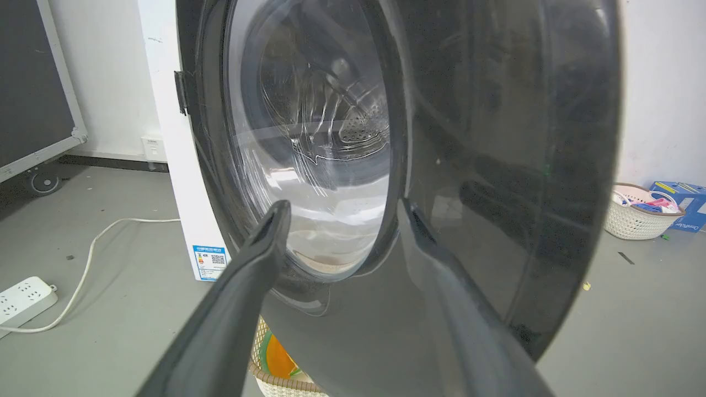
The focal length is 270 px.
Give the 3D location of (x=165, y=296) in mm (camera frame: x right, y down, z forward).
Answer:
(-447, 211, 623)

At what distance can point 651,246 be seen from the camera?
1065 mm

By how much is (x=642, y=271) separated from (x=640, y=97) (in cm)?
66.5

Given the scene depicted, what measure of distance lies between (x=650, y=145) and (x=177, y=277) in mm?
1838

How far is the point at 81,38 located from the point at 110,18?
0.137 meters

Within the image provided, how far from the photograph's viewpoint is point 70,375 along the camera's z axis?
17.94 inches

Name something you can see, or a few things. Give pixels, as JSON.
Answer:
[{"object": "door", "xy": [496, 138]}]

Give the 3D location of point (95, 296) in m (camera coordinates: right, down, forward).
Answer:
(-0.601, 0.207, 0.594)

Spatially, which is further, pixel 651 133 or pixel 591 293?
pixel 651 133

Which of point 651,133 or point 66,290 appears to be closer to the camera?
point 66,290

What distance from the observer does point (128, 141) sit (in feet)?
3.353

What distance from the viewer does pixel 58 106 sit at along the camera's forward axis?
2.747ft

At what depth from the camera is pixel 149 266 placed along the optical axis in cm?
68.7

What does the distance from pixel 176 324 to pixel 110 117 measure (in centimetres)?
88.8

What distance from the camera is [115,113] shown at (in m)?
0.964

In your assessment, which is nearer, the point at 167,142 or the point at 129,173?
the point at 167,142

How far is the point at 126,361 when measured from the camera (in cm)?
49.5

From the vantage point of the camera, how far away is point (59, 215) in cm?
79.4
